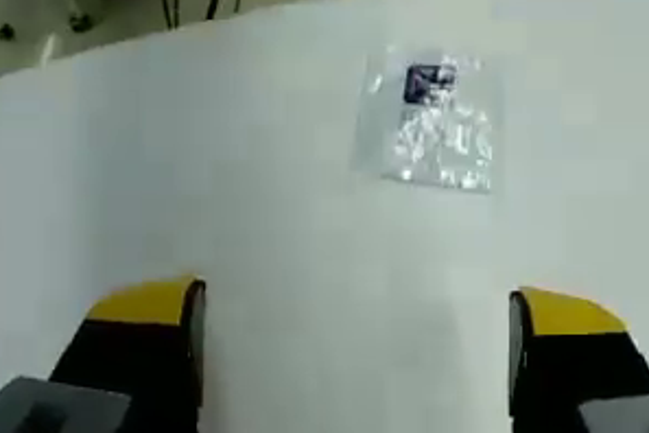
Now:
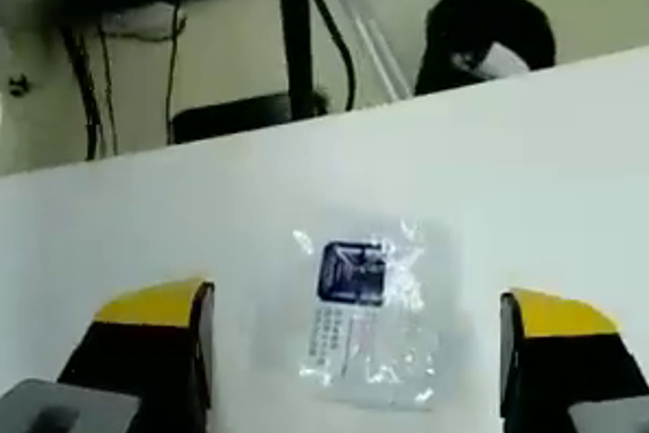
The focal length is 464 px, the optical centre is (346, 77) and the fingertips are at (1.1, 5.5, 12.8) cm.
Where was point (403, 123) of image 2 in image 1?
[446, 1]
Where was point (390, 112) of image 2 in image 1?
out of view
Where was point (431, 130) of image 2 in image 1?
[470, 11]
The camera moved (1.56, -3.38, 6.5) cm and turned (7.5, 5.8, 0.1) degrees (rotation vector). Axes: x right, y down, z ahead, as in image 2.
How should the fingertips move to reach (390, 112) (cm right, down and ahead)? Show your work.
Match in image 1: out of view, so can't triangulate
Depth by eye ≈ 18.0 cm
Right of the camera = (x - centre x) × depth / focal length = (390 - 346) × 18.0 / 464 = 1.7 cm
Down from the camera = (y - centre y) × depth / focal length = (112 - 77) × 18.0 / 464 = 1.4 cm
Offset = (right, down, depth) - fingertips = (1.7, 1.4, 18.0) - (1.1, 5.5, 12.8) = (0.6, -4.1, 5.2) cm
If I closed now, would that point be between the fingertips? no
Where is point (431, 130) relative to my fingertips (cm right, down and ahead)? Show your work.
Match in image 1: (470, 11)
Lens distortion: too large to triangulate
Depth by eye ≈ 17.6 cm
Right of the camera = (x - centre x) × depth / focal length = (431 - 346) × 17.6 / 464 = 3.2 cm
Down from the camera = (y - centre y) × depth / focal length = (130 - 77) × 17.6 / 464 = 2.0 cm
Offset = (right, down, depth) - fingertips = (3.2, 2.0, 17.6) - (1.1, 5.5, 12.8) = (2.1, -3.5, 4.8) cm
If I closed now, would that point be between the fingertips? no
